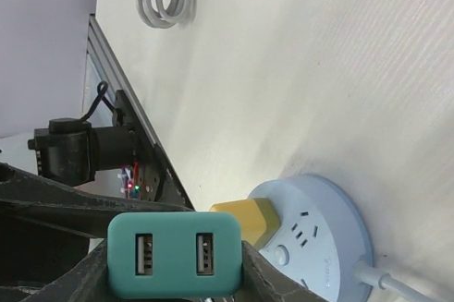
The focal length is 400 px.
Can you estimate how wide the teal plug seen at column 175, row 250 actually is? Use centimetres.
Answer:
That'd be about 2.5 cm.
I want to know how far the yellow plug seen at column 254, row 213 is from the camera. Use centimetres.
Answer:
About 27.2 cm from the camera.
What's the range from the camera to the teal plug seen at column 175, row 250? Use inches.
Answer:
It's 4.6 in away.
